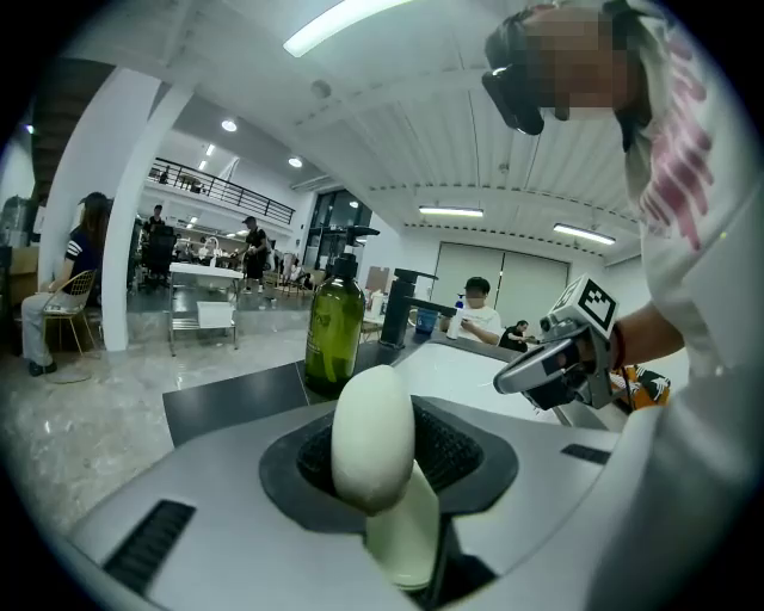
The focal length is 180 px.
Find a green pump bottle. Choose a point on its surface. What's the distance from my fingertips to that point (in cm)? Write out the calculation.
Where the fingertips would meet: at (396, 390), depth ≈ 11.0 cm
Green pump bottle: at (336, 326), depth ≈ 17.6 cm
Forward = object depth − fingertip depth = 17.6 − 11.0 = 6.6 cm
Right of the fingertips ≈ -5.6 cm
Down from the fingertips ≈ -3.4 cm
Total distance = √(forward² + right² + down²) = √(6.6² + (-5.6)² + (-3.4)²) = 9.3 cm
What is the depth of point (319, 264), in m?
6.516
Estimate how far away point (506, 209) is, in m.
2.762
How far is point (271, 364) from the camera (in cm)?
156.2
